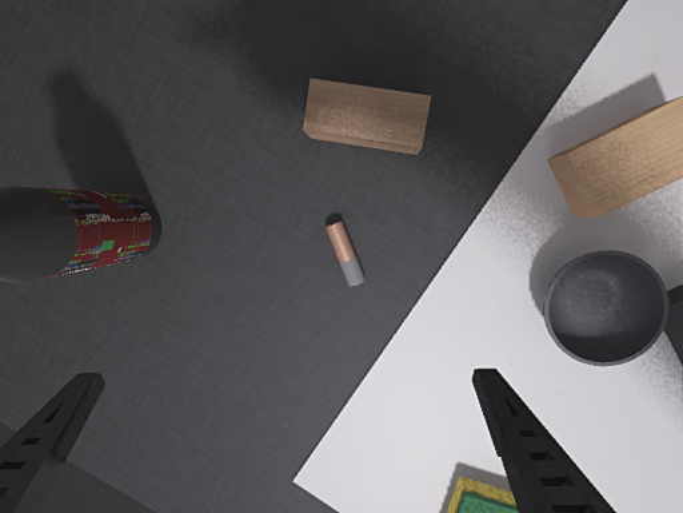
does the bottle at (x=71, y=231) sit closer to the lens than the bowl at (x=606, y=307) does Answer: Yes.
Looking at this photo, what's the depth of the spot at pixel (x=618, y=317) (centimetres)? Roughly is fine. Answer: About 33 cm.
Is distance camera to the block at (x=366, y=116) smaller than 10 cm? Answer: No.
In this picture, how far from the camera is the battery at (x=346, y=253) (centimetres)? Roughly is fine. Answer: About 33 cm.
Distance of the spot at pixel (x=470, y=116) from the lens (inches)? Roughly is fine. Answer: About 13 in.
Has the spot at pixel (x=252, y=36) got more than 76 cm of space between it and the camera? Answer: No.
